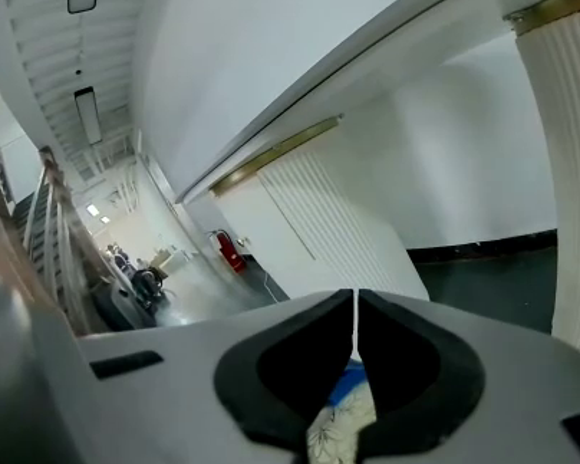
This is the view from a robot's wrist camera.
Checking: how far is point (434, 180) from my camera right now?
That's 59.8 centimetres.
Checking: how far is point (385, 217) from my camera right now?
That's 56.6 centimetres.
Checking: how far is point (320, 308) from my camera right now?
That's 9.8 centimetres.
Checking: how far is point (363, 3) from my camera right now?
That's 38.8 centimetres.
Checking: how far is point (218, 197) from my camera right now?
That's 52.2 centimetres.
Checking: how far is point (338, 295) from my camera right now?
That's 10.7 centimetres.
